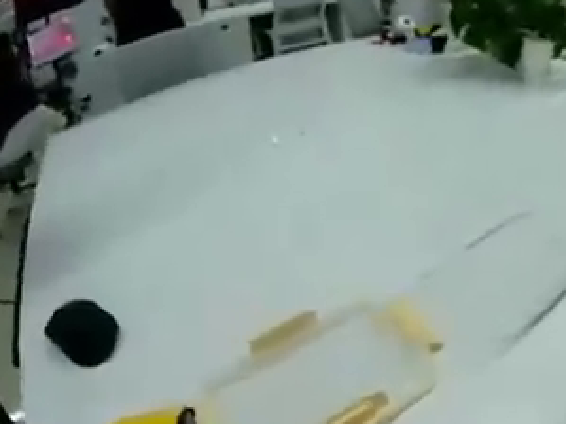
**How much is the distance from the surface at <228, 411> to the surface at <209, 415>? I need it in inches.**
0.6 in

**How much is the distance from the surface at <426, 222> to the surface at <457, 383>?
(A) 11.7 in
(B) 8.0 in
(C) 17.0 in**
(B) 8.0 in

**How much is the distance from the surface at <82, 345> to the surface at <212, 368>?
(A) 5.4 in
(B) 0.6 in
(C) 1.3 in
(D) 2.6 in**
(A) 5.4 in

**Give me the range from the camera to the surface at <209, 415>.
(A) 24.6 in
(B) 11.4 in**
(B) 11.4 in

